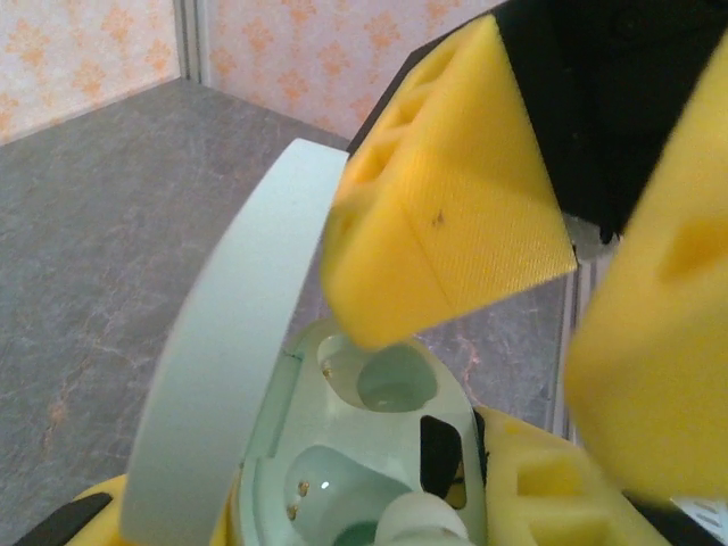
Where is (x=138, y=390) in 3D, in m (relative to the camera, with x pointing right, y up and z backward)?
(-0.177, -0.094, -0.356)

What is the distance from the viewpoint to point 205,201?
21.55 inches

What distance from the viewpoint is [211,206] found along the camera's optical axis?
1.779 feet

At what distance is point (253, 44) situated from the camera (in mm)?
760

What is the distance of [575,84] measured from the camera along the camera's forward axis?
0.314 feet

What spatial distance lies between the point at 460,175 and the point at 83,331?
0.41 m

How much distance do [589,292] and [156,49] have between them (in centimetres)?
76.6

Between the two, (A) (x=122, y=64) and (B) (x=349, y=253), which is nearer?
(B) (x=349, y=253)

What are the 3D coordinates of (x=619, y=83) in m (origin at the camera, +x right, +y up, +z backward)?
(0.055, 0.040, -0.094)

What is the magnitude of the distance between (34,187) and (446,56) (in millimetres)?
579

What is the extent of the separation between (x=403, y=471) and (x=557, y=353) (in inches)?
17.84

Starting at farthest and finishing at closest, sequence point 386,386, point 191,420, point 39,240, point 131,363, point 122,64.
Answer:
1. point 122,64
2. point 39,240
3. point 131,363
4. point 386,386
5. point 191,420

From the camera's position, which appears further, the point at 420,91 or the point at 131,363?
the point at 131,363

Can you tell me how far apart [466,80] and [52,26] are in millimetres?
709

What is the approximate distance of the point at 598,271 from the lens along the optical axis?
0.59m

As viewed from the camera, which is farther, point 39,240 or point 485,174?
point 39,240

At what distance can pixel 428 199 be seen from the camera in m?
0.08

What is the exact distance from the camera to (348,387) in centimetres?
8.6

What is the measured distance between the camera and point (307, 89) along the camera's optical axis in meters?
0.77

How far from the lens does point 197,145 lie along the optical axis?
0.64 meters

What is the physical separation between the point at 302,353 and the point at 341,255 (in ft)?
0.08

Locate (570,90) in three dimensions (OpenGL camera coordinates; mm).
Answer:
(45, 39, -95)

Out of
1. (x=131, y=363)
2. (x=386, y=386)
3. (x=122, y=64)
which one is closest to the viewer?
(x=386, y=386)
